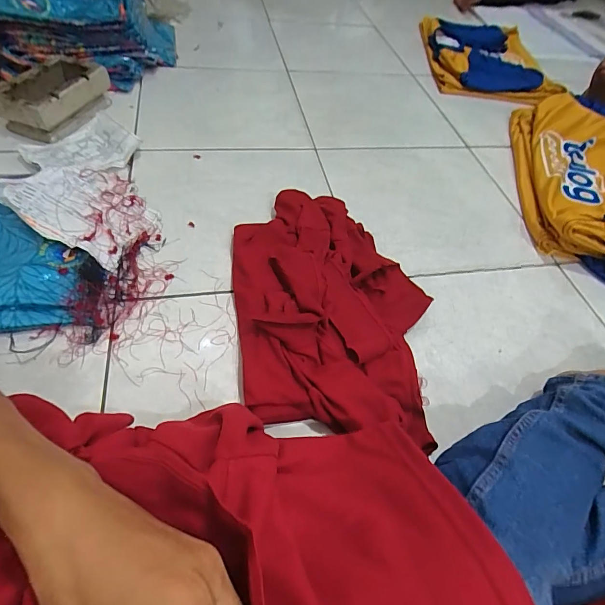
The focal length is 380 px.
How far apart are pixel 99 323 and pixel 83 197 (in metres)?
0.240

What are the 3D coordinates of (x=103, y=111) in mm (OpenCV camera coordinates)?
(-427, -410, 822)

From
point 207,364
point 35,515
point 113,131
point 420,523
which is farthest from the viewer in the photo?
point 113,131

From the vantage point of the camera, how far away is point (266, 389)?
0.488m

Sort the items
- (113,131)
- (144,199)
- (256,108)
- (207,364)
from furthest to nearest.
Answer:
1. (256,108)
2. (113,131)
3. (144,199)
4. (207,364)

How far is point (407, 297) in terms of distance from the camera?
592 millimetres

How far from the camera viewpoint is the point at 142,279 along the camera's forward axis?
1.999 ft

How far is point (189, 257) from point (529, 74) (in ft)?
3.191

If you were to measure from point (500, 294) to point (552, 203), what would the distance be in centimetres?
20.5

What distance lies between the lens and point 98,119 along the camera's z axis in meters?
0.823

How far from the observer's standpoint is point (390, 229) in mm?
713

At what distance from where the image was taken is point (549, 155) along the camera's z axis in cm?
78.7

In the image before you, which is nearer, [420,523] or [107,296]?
[420,523]

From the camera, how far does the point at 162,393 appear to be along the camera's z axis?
50.7 cm

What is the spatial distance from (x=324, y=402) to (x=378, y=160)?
1.924ft

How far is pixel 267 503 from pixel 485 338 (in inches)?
17.32

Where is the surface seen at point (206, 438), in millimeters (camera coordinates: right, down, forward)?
(-84, 120, 336)

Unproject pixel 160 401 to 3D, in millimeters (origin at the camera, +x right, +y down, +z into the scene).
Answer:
(-185, 129, 501)

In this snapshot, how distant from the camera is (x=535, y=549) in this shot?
297 mm

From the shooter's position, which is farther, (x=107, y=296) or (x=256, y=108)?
(x=256, y=108)

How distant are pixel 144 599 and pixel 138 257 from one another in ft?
1.761

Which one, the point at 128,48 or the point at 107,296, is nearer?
the point at 107,296

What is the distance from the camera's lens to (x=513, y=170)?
0.796 metres
